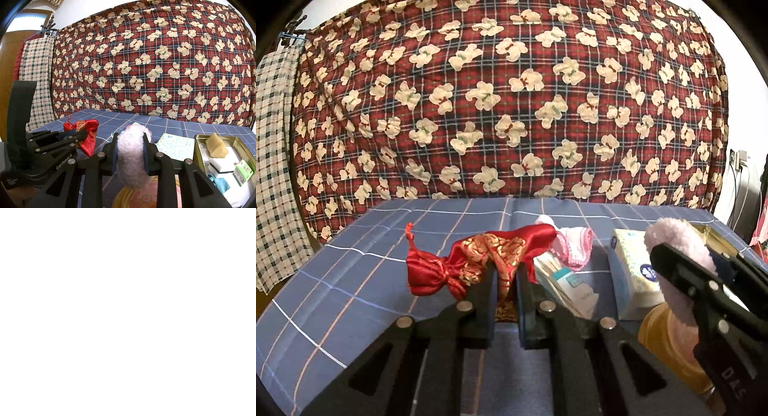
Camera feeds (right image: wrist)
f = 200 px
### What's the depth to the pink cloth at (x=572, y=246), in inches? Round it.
about 9in

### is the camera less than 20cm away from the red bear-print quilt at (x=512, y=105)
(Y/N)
N

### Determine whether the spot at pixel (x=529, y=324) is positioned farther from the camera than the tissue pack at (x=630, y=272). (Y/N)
N

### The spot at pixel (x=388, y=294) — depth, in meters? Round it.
about 0.20m

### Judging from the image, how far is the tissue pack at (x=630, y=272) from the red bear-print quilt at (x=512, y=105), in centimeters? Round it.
about 39cm

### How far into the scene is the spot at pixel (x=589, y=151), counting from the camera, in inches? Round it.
about 17in

